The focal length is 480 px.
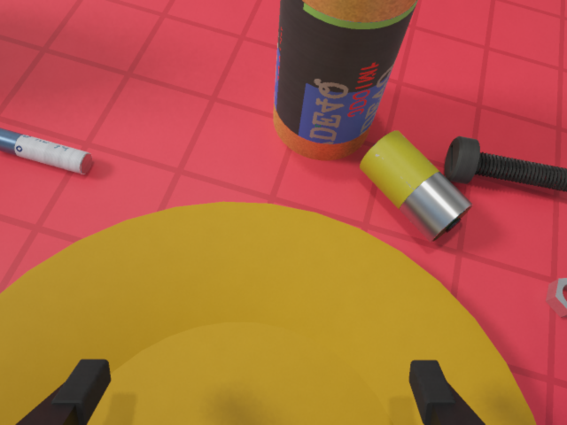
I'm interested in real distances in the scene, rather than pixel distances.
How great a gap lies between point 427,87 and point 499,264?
10.9cm

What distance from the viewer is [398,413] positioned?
187mm

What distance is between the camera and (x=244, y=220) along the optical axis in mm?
209

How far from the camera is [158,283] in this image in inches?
7.83

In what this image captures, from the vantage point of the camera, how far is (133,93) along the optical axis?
0.831 feet

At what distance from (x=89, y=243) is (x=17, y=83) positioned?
109mm

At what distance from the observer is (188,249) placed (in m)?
0.204

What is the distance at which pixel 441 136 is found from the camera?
254mm

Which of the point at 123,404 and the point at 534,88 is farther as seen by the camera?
the point at 534,88

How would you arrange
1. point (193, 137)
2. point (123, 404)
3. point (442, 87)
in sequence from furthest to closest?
1. point (442, 87)
2. point (193, 137)
3. point (123, 404)

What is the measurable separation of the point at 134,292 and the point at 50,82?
0.128 meters

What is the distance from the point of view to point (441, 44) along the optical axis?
28.4 cm

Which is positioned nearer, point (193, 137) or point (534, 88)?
point (193, 137)

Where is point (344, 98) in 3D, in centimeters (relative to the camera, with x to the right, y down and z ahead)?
(2.5, -4.8, 19.9)

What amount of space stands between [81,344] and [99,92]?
0.427 feet

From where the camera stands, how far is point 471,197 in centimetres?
23.8

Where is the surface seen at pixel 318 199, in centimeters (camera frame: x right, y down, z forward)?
(1.7, -0.6, 23.2)
